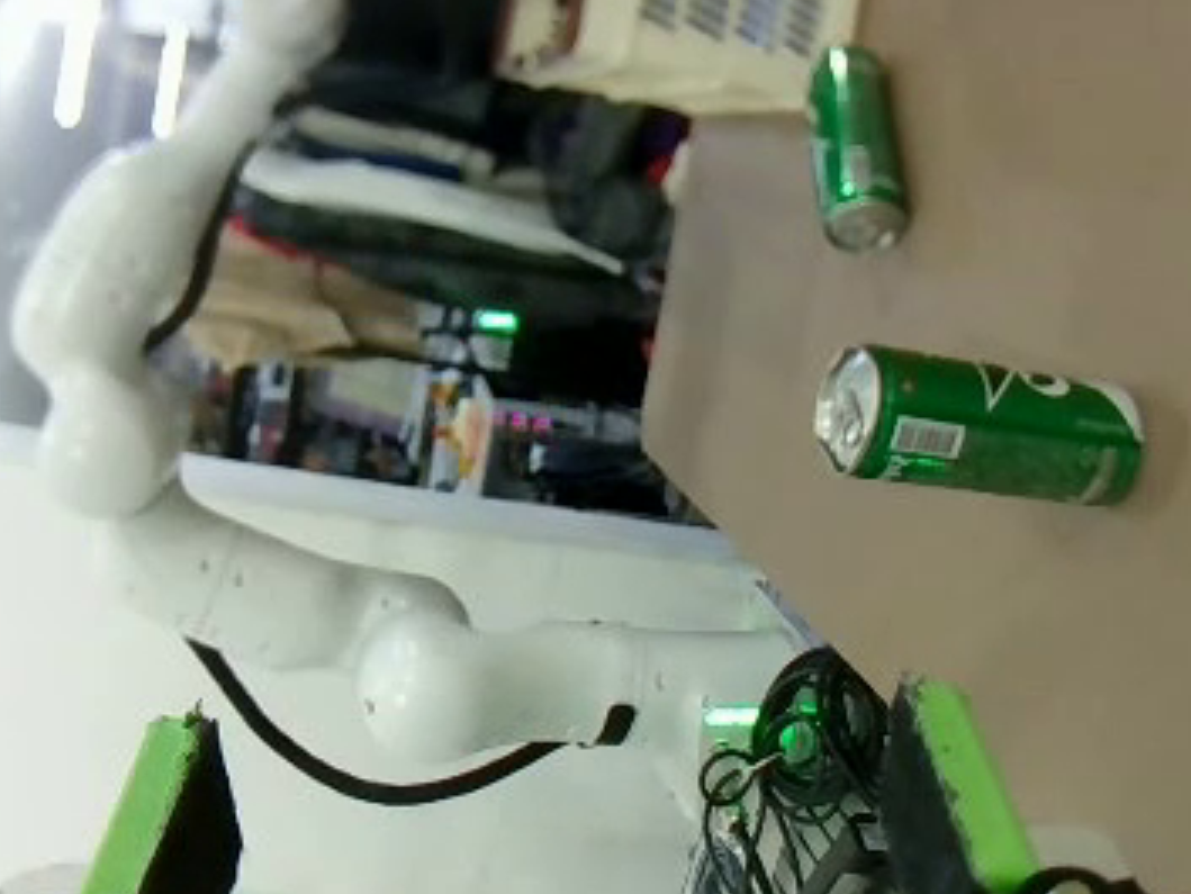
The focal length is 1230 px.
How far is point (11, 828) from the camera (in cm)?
179.4
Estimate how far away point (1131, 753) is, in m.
0.42
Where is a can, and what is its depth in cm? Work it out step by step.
Location: (899, 416)
Opposite edges: (972, 488), (986, 367)
Size in the image = √((986 − 972)² + (488 − 367)²) = 122 px
Real size ≈ 4.6 cm
Distance = focal length × real size ÷ size in the image = 1230 × 4.6 ÷ 122 = 46.4 cm
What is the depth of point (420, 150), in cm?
210.1
